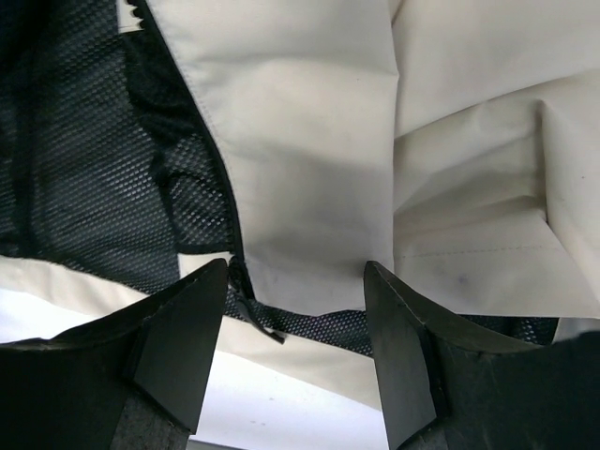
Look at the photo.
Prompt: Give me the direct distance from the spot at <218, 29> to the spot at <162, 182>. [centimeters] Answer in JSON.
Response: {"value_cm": 7.6}

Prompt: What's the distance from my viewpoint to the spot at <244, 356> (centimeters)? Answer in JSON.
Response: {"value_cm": 22.0}

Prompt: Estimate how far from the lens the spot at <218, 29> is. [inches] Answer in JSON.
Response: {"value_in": 4.3}

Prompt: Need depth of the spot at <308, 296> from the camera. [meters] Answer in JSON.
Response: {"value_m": 0.168}

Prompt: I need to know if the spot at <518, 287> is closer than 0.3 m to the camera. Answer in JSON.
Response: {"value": true}

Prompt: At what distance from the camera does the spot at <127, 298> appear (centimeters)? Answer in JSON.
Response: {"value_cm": 20.5}

